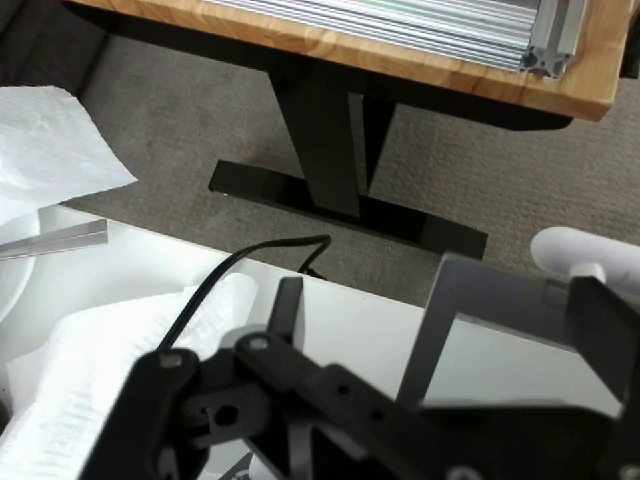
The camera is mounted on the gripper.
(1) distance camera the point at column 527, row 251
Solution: 1130mm
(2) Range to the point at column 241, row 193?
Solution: 1135mm
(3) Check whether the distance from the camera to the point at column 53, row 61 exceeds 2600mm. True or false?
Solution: False
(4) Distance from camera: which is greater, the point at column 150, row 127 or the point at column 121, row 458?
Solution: The point at column 150, row 127
